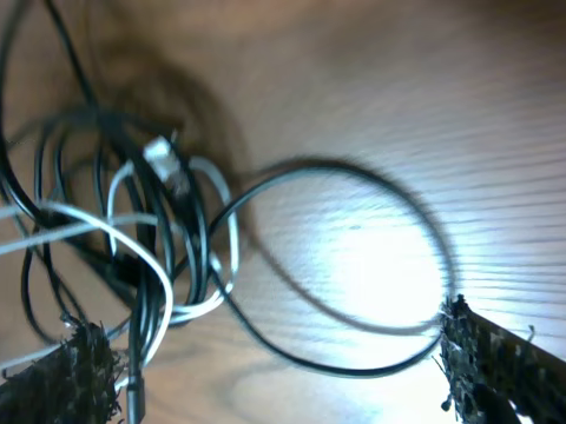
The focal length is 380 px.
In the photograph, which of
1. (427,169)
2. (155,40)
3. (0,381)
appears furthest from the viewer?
(0,381)

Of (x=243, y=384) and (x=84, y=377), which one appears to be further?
(x=243, y=384)

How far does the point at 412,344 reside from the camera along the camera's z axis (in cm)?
19.8

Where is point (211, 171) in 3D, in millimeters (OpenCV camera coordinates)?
(-39, -22, 206)

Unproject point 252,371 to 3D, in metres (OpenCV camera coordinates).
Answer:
(-0.020, 0.105, 0.251)

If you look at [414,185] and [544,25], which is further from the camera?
[414,185]

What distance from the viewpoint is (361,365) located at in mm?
215

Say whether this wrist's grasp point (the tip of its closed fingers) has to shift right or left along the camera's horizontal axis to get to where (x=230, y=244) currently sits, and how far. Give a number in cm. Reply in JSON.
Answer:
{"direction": "left", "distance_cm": 2.6}

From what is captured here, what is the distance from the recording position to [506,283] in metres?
0.169

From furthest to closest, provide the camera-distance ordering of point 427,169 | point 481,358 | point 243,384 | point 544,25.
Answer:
point 243,384 > point 427,169 > point 544,25 > point 481,358

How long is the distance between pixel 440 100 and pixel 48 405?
0.157m

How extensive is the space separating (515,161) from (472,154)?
16 millimetres

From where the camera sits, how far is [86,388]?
0.266ft

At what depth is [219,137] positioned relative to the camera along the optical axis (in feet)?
0.646

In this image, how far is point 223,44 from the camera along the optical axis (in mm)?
179

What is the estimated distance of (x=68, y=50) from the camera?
21.4cm

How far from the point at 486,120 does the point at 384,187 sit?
4.7 cm

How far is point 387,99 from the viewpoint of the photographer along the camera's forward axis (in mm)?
160

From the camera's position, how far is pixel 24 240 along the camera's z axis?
0.280m

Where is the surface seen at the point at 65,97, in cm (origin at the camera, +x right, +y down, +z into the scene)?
(-13.4, -7.1, 22.8)

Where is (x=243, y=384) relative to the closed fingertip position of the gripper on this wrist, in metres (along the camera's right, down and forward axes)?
(-0.023, 0.083, 0.164)

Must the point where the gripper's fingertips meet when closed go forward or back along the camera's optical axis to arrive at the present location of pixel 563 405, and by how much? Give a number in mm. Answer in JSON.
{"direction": "back", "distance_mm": 35}

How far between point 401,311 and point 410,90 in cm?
10.6

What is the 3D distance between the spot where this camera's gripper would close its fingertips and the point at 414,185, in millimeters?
106

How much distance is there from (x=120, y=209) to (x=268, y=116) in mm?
123

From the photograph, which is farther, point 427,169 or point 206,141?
point 206,141

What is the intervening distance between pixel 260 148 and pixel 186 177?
4.3 cm
